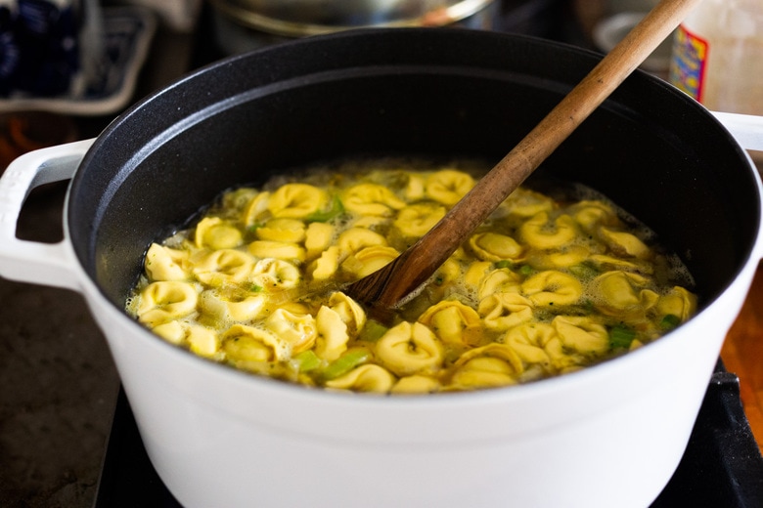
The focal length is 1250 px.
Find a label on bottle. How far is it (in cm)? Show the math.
Pixel: (689, 63)
Endpoints: (684, 25), (693, 97)
Apparent size = √((693 − 684)² + (97 − 25)²) = 73 px
Actual size ≈ 3.4 cm
Depth = focal length × actual size ÷ apparent size = 1250 × 3.4 ÷ 73 = 58.2 cm
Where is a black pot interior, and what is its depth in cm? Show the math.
Pixel: (410, 121)
Endpoints: (97, 141), (738, 146)
Apparent size = √((738 − 97)² + (146 − 141)²) = 641 px
Actual size ≈ 27.4 cm
Depth = focal length × actual size ÷ apparent size = 1250 × 27.4 ÷ 641 = 53.4 cm
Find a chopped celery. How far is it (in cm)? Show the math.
Pixel: (344, 363)
Endpoints: (321, 376), (368, 352)
Apparent size = √((368 − 321)² + (376 − 352)²) = 53 px
Actual size ≈ 2.0 cm
Depth = focal length × actual size ÷ apparent size = 1250 × 2.0 ÷ 53 = 47.2 cm
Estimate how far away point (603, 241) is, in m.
0.535
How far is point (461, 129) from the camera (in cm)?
57.4
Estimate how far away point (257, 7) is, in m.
0.644
